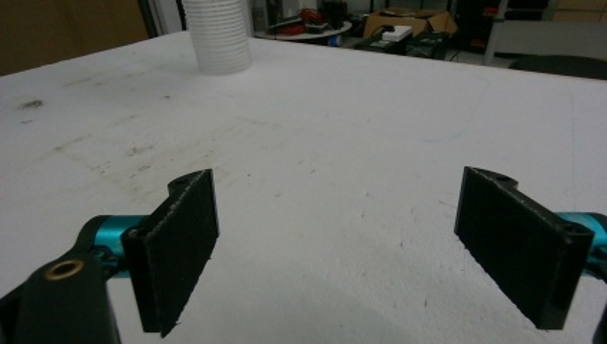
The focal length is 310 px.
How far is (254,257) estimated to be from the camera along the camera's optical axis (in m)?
0.161

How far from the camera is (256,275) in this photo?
152 mm

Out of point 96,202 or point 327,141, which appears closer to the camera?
point 96,202

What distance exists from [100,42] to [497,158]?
1911 mm

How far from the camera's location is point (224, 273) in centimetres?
15.4

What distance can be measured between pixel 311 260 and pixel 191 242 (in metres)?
0.087

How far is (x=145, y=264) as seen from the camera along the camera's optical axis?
0.064m

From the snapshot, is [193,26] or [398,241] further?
[193,26]

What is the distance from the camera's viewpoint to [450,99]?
0.981 feet

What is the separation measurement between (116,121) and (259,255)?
23.5 cm

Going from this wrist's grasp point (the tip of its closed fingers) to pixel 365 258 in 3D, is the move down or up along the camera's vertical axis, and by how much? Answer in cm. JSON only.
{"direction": "down", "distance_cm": 3.7}

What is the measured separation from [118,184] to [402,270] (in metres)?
0.196

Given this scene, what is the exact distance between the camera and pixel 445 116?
10.67 inches

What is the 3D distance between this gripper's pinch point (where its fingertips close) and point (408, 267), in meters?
0.069

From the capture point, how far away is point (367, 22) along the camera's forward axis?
2.206m

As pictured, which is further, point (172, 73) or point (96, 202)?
point (172, 73)

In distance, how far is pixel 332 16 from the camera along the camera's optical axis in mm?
2701

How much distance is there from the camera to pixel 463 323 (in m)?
0.127

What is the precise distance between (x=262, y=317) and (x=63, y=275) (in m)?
0.095

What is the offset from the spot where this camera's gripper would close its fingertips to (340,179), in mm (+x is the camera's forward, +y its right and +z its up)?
(96, 16, 1)

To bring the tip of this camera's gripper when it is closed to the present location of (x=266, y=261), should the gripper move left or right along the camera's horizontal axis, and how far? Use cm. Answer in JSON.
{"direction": "left", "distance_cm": 2.7}

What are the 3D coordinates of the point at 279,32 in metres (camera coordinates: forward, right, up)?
(2.710, -0.203, 1.214)

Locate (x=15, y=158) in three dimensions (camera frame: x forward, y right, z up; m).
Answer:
(0.258, -0.241, 0.011)

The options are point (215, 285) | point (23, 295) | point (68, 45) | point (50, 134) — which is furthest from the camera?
point (68, 45)

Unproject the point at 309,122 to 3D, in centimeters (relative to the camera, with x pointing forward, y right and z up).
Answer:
(27.6, 0.6, 4.3)

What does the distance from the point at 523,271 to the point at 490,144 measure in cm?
18.5

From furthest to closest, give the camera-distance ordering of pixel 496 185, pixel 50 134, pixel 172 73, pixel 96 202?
pixel 172 73
pixel 50 134
pixel 96 202
pixel 496 185
